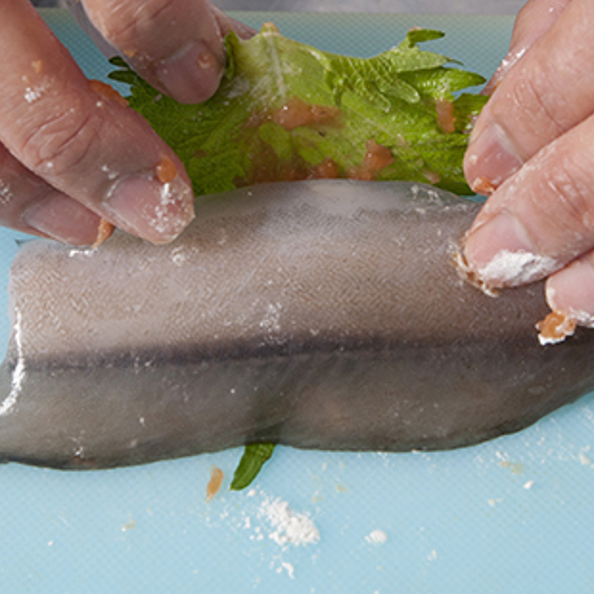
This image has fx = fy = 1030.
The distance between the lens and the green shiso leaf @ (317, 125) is 17.0 centimeters.
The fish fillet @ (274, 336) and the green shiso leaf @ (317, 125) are 3.7 centimeters apart.
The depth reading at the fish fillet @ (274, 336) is 15.6 centimeters.
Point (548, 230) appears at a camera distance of 14.2 centimeters.
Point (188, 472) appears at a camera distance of 16.6 centimeters.
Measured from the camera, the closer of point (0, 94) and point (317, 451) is point (0, 94).
